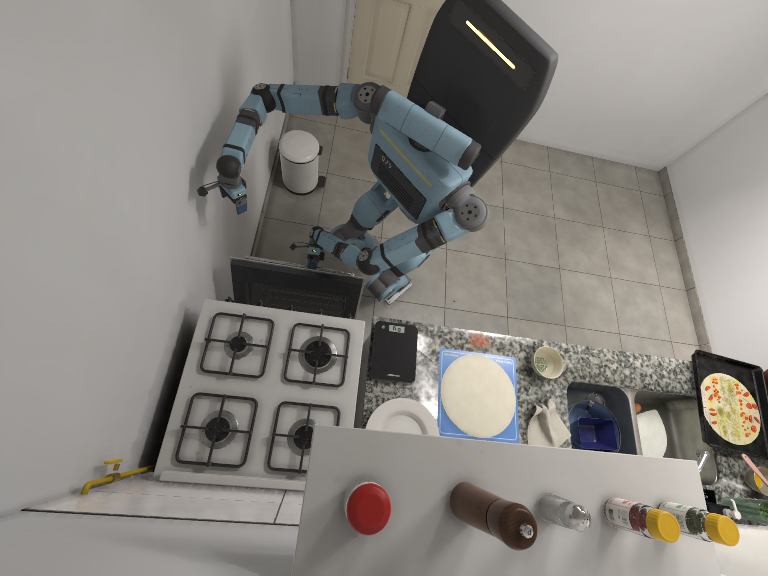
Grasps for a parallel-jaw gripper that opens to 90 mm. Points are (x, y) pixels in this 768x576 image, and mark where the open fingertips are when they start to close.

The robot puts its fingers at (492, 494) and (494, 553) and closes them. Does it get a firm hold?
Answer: No

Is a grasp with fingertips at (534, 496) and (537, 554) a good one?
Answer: No

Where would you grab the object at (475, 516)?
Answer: [[503, 555], [518, 492]]

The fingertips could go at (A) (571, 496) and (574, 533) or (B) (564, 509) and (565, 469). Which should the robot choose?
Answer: A

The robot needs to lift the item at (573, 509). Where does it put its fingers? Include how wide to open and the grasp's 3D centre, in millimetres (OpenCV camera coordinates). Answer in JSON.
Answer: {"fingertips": [[566, 535], [570, 494]], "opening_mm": 54, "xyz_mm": [272, 334, 536]}

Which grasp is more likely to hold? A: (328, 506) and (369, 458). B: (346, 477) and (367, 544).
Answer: B

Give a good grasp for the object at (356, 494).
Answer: [[343, 528], [388, 483]]

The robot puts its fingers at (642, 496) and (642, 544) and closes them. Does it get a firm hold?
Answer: Yes

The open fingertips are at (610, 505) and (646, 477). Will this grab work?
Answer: No

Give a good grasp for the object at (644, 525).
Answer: [[647, 497], [648, 545]]

